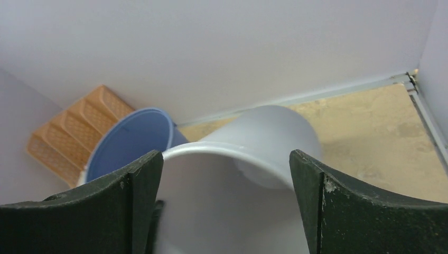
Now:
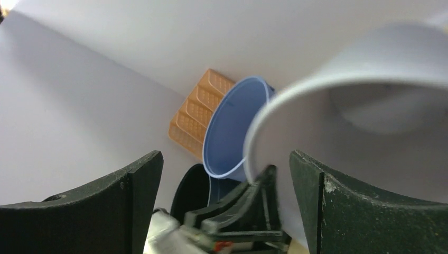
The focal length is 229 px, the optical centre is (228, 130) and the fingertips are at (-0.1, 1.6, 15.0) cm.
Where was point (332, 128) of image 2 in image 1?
[223, 177]
